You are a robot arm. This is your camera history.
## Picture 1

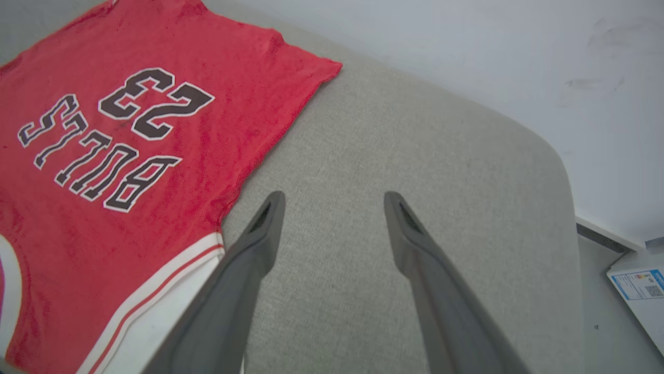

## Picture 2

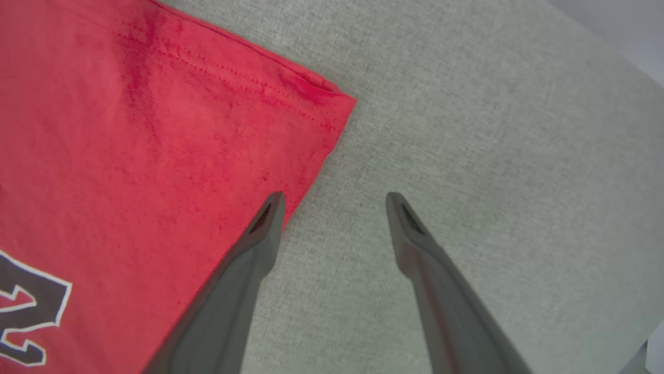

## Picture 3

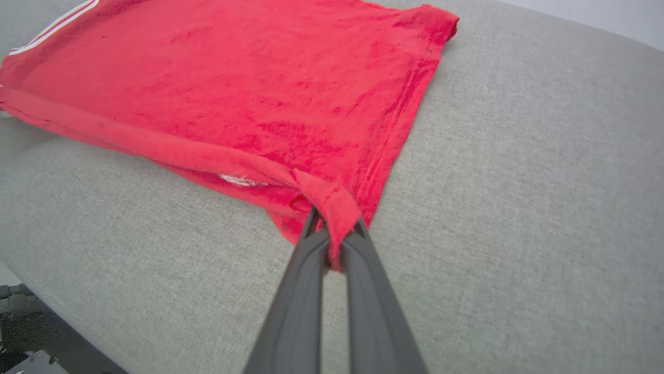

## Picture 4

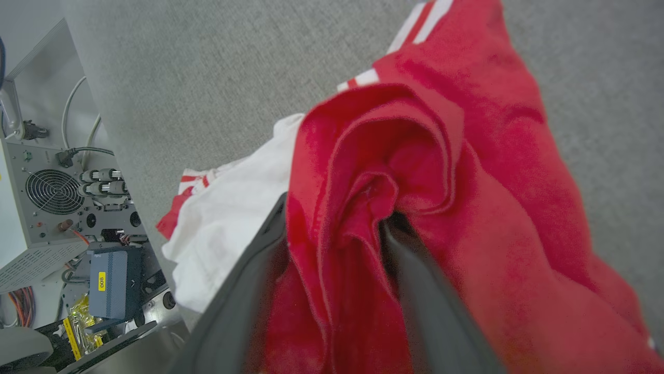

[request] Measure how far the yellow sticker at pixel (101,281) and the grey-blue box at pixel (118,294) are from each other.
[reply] My estimate is 0.037 meters.
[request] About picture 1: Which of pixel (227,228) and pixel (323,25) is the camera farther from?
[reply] I'd go with pixel (323,25).
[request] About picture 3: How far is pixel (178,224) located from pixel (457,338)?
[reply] It's about 0.199 meters.
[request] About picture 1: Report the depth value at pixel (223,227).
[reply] Maybe 0.229 meters.
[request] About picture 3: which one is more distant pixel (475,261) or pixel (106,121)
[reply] That's pixel (106,121).
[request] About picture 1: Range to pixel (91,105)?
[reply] It's roughly 0.266 meters from the lens.
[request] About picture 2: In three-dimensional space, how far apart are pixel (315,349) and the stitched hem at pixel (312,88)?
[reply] I'd say 0.160 meters.
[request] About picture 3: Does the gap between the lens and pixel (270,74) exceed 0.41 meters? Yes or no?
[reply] No
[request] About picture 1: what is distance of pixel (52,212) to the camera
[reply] Maybe 0.214 meters.
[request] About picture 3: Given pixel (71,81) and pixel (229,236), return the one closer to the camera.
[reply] Pixel (229,236) is nearer the lens.
